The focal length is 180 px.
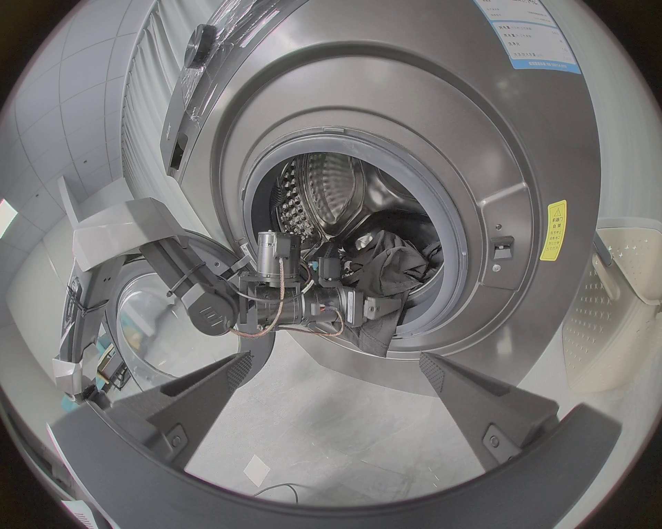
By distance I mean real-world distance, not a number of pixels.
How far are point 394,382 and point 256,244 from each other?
0.480 metres

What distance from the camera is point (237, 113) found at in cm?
14.9

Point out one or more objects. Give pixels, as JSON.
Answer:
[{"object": "open washer", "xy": [413, 89]}]

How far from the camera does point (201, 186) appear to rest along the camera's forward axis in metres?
0.261

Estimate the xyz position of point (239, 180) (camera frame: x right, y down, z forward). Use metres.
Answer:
(-0.130, -0.119, 0.223)

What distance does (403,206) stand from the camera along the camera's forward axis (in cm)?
41.0

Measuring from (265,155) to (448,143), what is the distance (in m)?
0.177

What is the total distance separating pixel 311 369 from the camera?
0.638 meters

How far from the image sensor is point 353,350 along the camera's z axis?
1.223 feet

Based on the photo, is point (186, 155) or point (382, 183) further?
point (382, 183)

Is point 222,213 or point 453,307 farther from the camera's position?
point 222,213

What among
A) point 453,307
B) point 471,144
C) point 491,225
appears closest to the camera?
point 471,144

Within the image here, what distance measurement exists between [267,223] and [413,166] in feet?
0.814

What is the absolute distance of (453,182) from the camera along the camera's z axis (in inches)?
4.51

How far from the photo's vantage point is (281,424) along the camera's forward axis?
18.66 inches

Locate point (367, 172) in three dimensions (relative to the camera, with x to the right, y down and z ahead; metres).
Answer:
(0.086, -0.220, 0.395)

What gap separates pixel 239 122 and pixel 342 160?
307 millimetres

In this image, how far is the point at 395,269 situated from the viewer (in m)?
0.315
